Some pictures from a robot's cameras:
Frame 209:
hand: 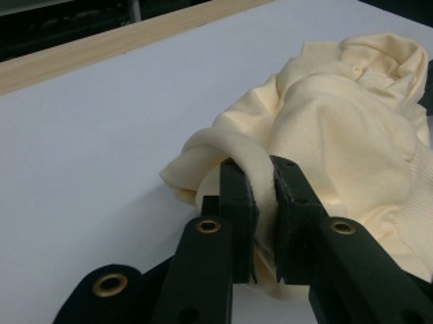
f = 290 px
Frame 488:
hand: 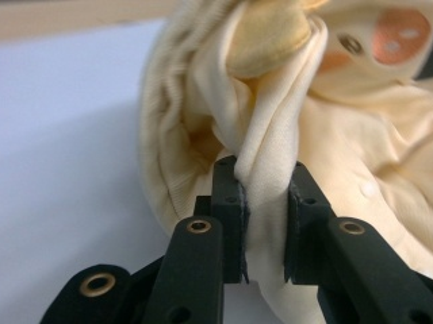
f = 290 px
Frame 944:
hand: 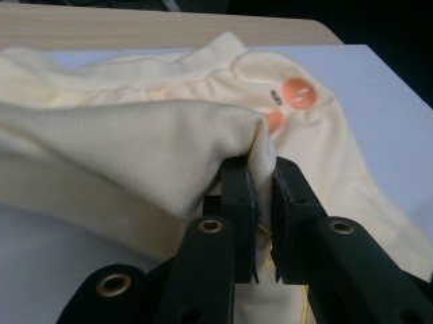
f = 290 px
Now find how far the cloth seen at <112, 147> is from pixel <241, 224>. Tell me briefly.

Approximately 57mm.

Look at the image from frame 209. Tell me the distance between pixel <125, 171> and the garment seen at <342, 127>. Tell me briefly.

Close to 156mm.

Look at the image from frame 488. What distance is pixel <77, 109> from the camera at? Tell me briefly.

It's about 206mm away.

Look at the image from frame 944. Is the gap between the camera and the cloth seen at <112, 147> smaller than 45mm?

no

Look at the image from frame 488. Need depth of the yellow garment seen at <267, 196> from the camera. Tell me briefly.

Depth: 85mm.

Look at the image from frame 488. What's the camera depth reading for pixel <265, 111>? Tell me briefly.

I'd say 86mm.

